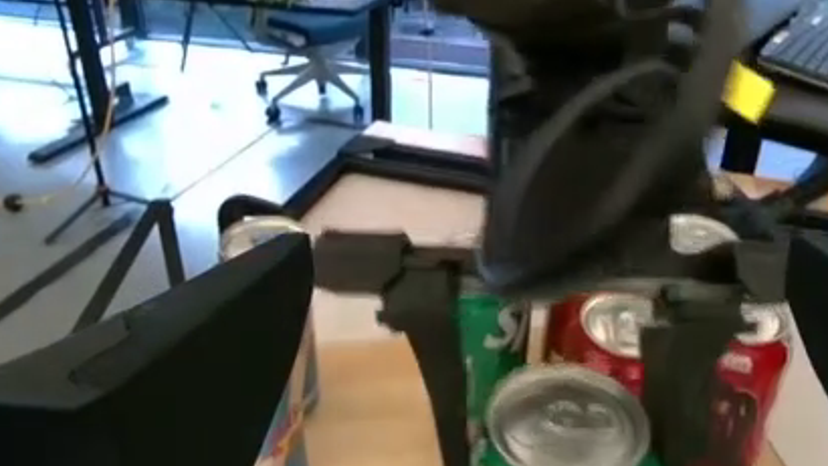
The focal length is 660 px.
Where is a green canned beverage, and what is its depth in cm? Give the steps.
Pixel: (562, 456)
Edges: (485, 436), (649, 436)
Apparent size = 649 - 485 = 164 px
Physical size ≈ 5.4 cm
Depth = focal length · physical size / apparent size = 660 · 5.4 / 164 = 21.7 cm
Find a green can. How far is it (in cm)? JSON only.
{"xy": [491, 317], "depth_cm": 39.4}
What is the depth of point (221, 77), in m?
3.640
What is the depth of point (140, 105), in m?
3.196
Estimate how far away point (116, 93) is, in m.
3.249
